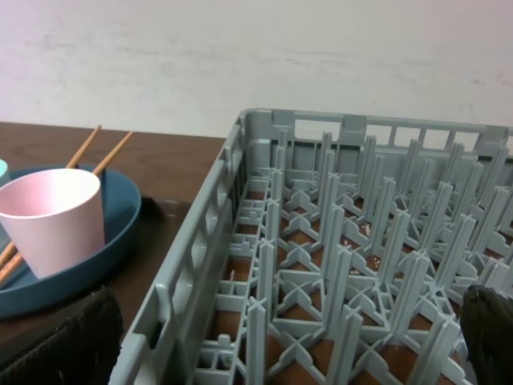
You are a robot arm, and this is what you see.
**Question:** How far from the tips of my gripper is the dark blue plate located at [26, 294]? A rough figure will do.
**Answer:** The straight-line distance between the gripper tips and the dark blue plate located at [26, 294] is 24cm.

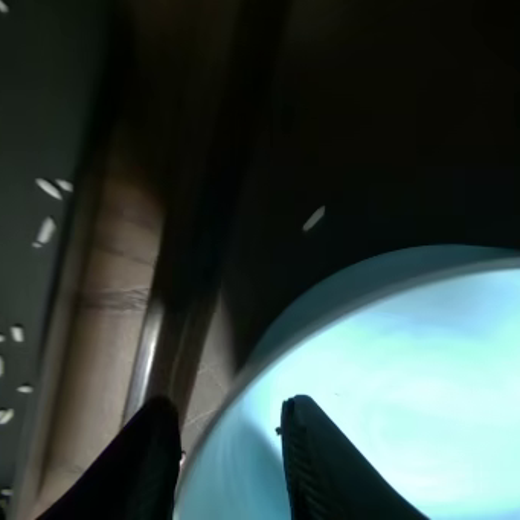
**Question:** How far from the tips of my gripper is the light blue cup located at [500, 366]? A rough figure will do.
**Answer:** The straight-line distance between the gripper tips and the light blue cup located at [500, 366] is 8cm.

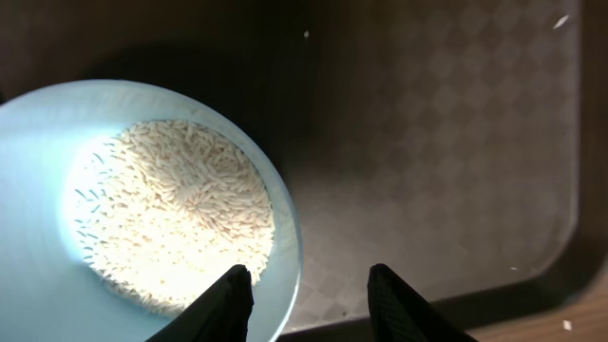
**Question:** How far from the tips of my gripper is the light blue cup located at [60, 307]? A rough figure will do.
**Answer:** The straight-line distance between the gripper tips and the light blue cup located at [60, 307] is 10cm.

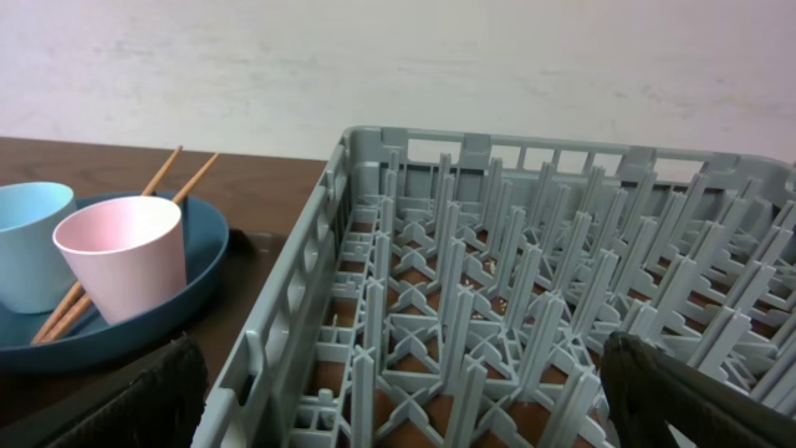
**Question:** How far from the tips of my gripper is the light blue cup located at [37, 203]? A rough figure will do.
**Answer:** The straight-line distance between the gripper tips and the light blue cup located at [37, 203] is 36cm.

